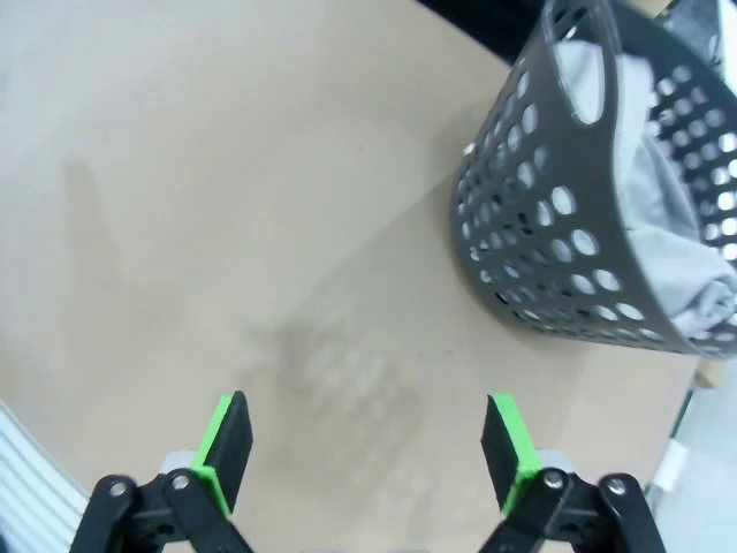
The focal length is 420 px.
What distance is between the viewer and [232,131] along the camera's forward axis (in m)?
0.329

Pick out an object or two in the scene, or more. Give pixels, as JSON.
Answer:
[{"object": "black mesh basket", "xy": [524, 230]}]

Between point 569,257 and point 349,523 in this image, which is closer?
point 569,257

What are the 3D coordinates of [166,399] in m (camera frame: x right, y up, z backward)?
(-0.156, -0.086, -0.288)

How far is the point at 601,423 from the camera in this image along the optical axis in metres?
0.356

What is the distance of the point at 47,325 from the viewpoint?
27.5 centimetres

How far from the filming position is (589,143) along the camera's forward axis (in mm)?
144

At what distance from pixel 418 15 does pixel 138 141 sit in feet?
1.037

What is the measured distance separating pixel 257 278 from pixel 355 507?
19.9 cm

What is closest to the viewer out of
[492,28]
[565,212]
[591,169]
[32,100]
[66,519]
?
[591,169]

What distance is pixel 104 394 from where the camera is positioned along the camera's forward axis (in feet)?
0.912

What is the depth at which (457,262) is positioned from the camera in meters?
0.347

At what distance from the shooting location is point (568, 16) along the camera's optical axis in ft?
0.656

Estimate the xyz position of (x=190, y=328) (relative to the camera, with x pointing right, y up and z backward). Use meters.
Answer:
(-0.137, -0.031, -0.300)

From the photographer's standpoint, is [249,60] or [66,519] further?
[249,60]

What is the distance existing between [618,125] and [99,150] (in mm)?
382

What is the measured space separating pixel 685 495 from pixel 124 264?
1534 mm

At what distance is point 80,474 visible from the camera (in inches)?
10.32
